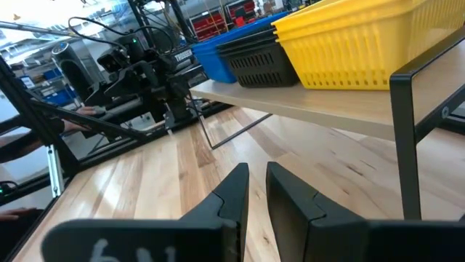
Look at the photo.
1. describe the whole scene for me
a black gripper reaches over a pale wooden surface, with a raised wooden shelf on black metal legs at the right holding plastic baskets. another black robot arm or similar piece of equipment stands at the left, and the background is a cluttered indoor workspace. the view is tilted.
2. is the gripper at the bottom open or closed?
nearly closed, with a small gap
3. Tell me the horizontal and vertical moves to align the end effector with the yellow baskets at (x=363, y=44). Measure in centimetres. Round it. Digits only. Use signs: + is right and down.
8, -6
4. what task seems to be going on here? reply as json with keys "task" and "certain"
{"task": "unclear, the gripper is over a wooden surface and isn't visibly holding anything", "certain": false}
